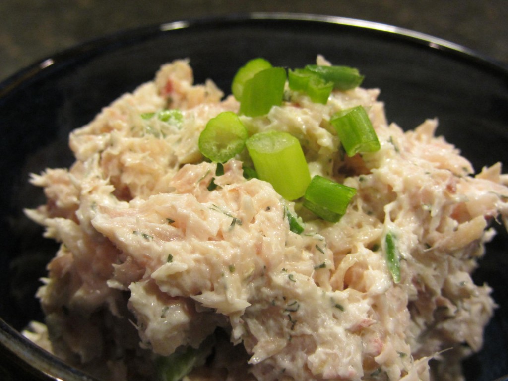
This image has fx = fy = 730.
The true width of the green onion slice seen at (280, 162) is 0.8 centimetres.
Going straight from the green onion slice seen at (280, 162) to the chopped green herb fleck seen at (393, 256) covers 2.1 centimetres.
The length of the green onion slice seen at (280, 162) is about 1.1 centimetres.
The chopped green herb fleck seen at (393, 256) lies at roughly 10.3 centimetres from the camera.
